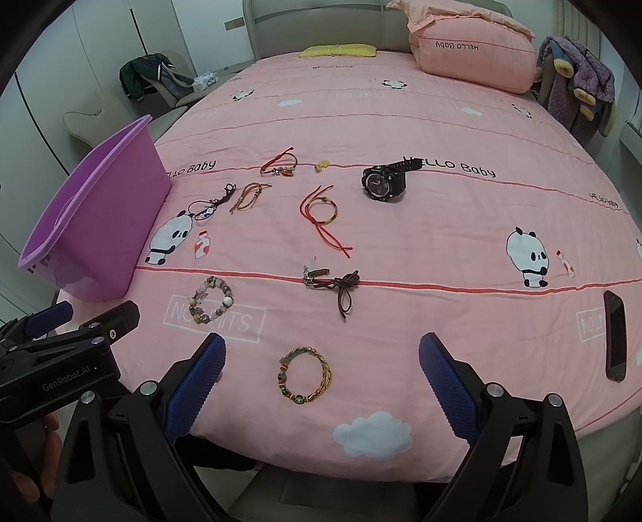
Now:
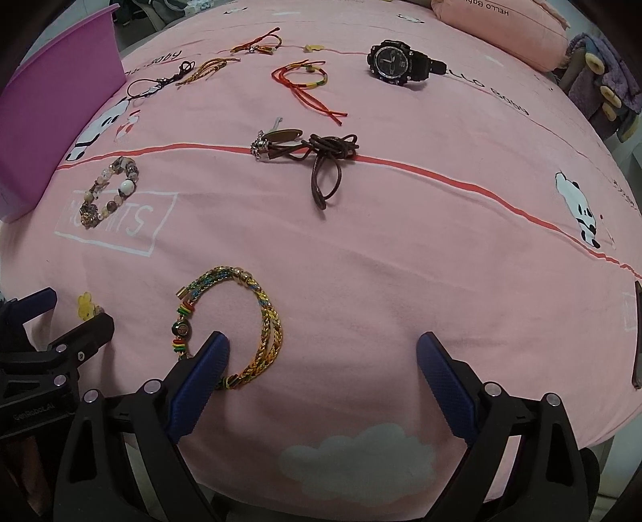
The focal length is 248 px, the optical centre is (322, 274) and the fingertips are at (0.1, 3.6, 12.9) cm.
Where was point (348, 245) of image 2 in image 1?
[357, 333]
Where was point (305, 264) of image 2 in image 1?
[339, 343]
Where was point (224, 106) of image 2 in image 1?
[274, 241]
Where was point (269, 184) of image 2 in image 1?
[316, 304]
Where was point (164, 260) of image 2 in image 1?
[267, 345]
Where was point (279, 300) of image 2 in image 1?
[329, 360]
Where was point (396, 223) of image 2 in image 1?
[379, 318]
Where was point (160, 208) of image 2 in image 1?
[257, 316]
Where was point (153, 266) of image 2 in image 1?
[261, 348]
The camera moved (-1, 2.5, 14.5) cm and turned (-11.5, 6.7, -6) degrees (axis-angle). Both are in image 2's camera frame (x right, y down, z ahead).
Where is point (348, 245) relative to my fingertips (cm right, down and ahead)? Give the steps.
Same point in image 1: (357, 333)
Lens distortion: small
Corrected for the turn = (357, 333) rotated by (11.5, -6.7, 6) degrees = (324, 284)
Parallax in y = 284 - 245 = 39 px
Pixels from centre = 284 - 274 = 10 px
Depth = (focal length * move down - pixels from centre * move ahead) / parallax = (248 * 2.5 - 10 * 14.5) / 39 = (620 - 145) / 39 = 475 / 39 = 12.2 cm
Right of the camera = (x - centre x) * depth / focal length = (348 - 322) * 12.2 / 248 = 1.3 cm
Down from the camera = (y - centre y) * depth / focal length = (245 - 274) * 12.2 / 248 = -1.4 cm
Offset = (right, down, depth) - fingertips = (1.3, -1.4, 12.2) - (0.1, 3.6, 12.9) = (1.2, -5.0, -0.7) cm
If I closed now, would that point be between the fingertips? no
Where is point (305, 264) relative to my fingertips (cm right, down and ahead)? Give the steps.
Same point in image 1: (339, 343)
Lens distortion: too large to triangulate
Estimated depth: about 11.4 cm
Right of the camera = (x - centre x) * depth / focal length = (305 - 322) * 11.4 / 248 = -0.8 cm
Down from the camera = (y - centre y) * depth / focal length = (264 - 274) * 11.4 / 248 = -0.5 cm
Offset = (right, down, depth) - fingertips = (-0.8, -0.5, 11.4) - (0.1, 3.6, 12.9) = (-0.9, -4.1, -1.5) cm
If I closed now, would that point be between the fingertips? no
